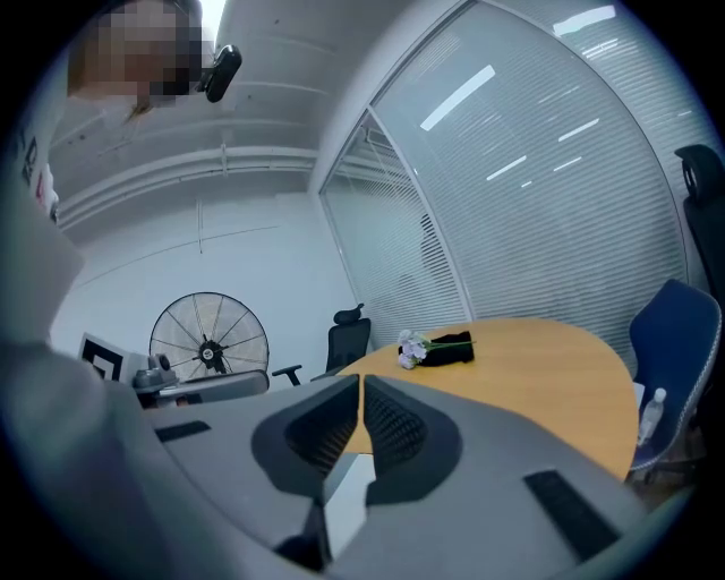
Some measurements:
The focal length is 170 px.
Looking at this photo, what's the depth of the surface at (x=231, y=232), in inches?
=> 59.5 in.
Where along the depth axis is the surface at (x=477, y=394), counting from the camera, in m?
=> 0.330 m.
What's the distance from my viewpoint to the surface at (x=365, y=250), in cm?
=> 147.8 cm.
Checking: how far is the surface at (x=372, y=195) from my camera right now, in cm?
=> 123.1 cm.
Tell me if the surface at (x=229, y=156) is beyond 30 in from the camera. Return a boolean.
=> True
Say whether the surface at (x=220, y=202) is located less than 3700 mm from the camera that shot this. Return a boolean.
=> True
